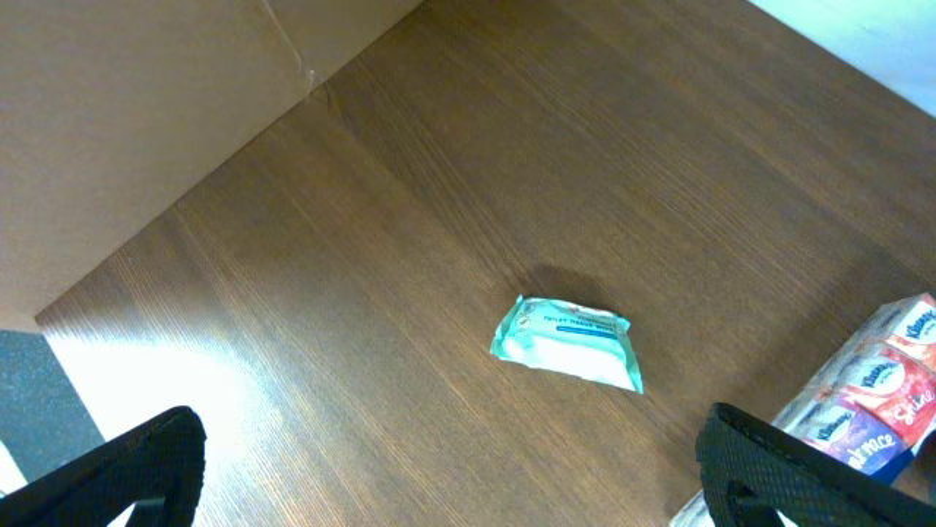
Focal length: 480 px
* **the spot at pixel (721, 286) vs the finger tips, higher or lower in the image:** Higher.
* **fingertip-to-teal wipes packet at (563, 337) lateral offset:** 0.08 meters to the right.
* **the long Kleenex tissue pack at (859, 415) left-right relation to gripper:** Right.
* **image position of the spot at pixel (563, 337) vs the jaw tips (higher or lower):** Higher.
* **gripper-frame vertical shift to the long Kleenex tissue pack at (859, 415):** 0.18 meters down.
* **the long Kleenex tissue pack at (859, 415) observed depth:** 0.34 meters.
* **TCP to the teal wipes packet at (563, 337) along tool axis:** 0.25 meters.
